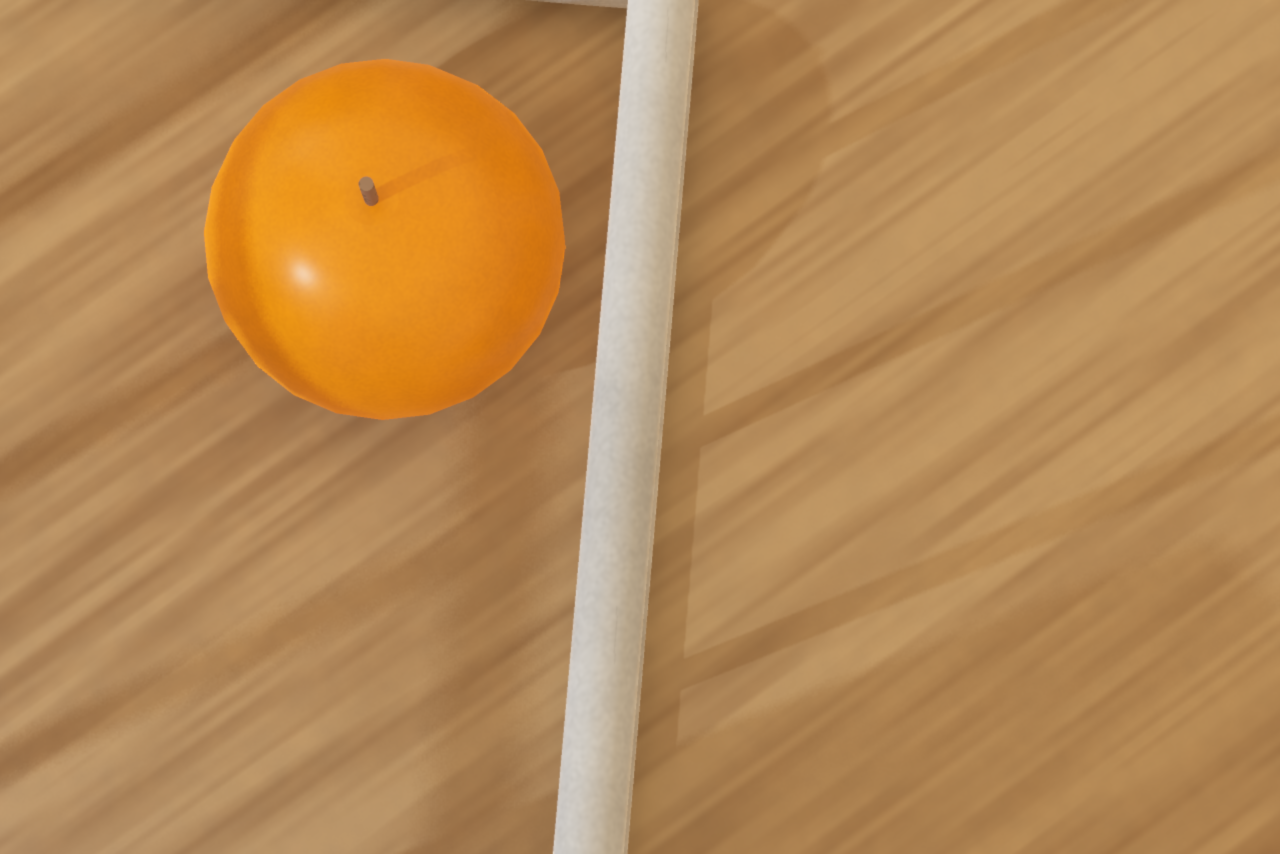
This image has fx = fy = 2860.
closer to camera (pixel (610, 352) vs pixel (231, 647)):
pixel (610, 352)
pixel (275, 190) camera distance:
49.0cm
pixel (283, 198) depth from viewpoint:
48.9cm
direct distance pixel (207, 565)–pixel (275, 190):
8.3cm
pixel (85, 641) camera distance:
53.2cm
